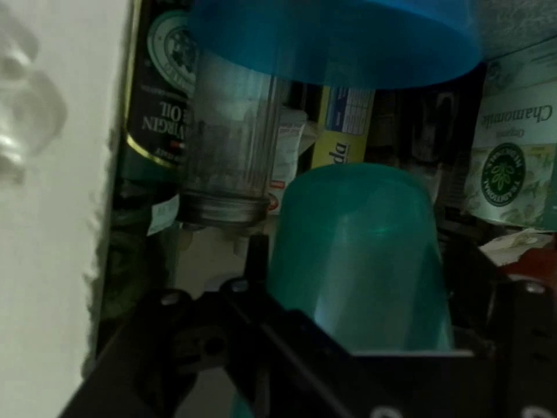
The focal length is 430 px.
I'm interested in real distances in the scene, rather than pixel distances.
Length of the straight line joining the spot at (x=27, y=207) and the spot at (x=422, y=164)? 11.9 in
I want the depth gap: how far behind the spot at (x=38, y=327) is the spot at (x=147, y=114)? 2.5 in
Work out how far the spot at (x=27, y=207) is from the camera's viewpoint. 4.3 in
Estimate the distance from the camera to the spot at (x=50, y=73). 4.2 in
am i right that the spot at (x=422, y=164) is further from camera than the spot at (x=101, y=118)
Yes or no? yes
Let me know the depth of the spot at (x=68, y=242). 4.4 in
How distant is the spot at (x=68, y=242) from the spot at (x=38, y=327)? 0.9 in
